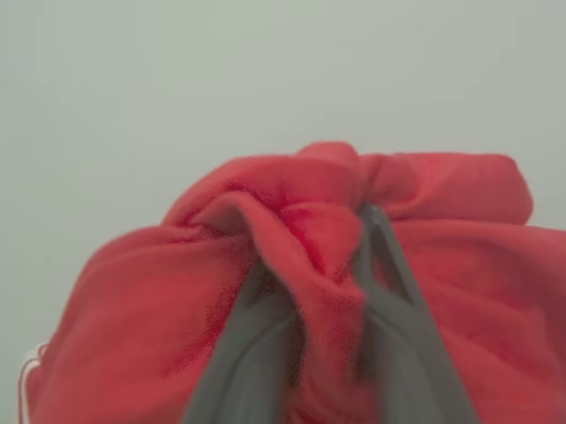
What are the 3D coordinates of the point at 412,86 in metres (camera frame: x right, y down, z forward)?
(0.116, -0.113, 0.468)

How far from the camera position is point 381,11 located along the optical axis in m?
0.45

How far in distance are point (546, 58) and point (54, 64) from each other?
16.85 inches

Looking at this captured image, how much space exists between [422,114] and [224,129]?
17.9cm

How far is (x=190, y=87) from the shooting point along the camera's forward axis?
46.9 cm

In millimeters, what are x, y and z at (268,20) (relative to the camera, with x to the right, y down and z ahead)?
(-13, -162, 450)

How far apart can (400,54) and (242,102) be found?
14.5cm

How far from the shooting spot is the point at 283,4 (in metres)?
0.45

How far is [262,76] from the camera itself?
0.47m

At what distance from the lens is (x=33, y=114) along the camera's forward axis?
0.48 m

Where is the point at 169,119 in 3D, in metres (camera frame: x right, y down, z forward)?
(-0.097, -0.080, 0.478)

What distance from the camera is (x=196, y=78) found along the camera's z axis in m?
0.47

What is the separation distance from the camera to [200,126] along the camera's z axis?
480 mm

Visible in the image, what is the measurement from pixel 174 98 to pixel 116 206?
0.11 metres

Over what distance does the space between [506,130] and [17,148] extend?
434mm

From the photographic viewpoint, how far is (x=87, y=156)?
19.20 inches

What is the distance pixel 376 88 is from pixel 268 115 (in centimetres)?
9.9

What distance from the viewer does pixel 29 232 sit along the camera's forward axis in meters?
0.51
